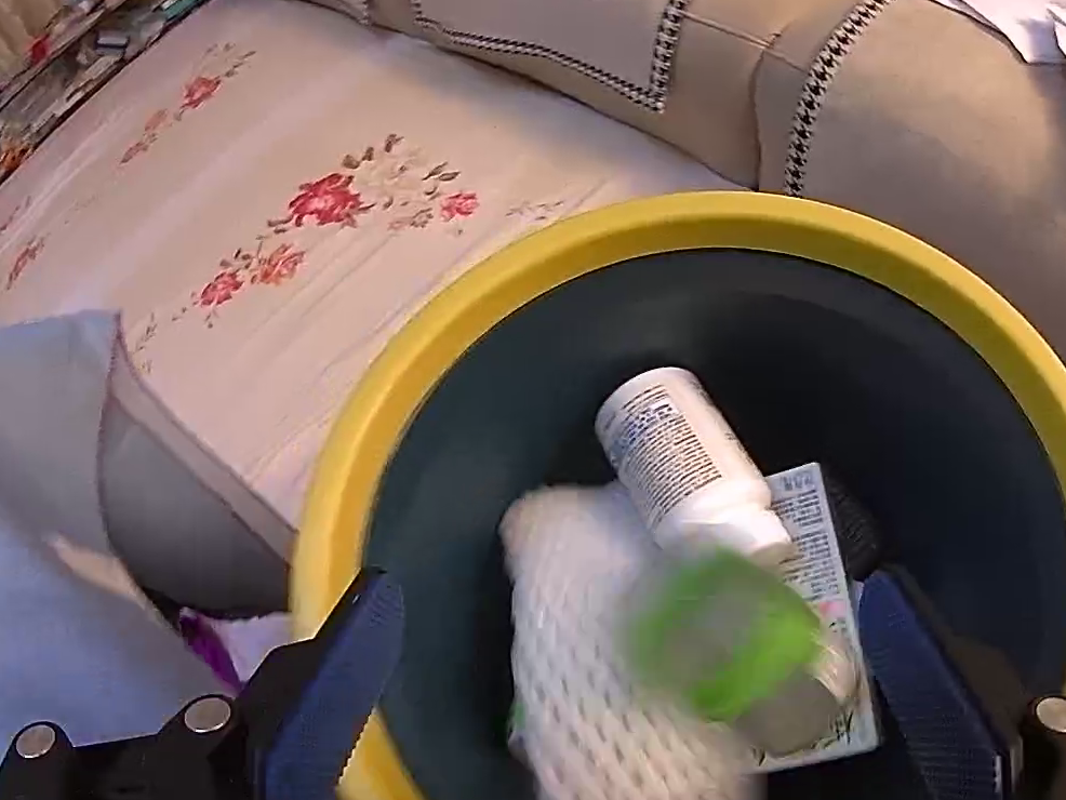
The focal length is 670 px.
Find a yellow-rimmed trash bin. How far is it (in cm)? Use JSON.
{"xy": [836, 341], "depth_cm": 22.1}
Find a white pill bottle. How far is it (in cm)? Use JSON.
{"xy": [674, 452], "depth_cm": 23.3}
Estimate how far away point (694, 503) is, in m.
0.224
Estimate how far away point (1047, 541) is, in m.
0.170
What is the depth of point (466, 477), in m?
0.210
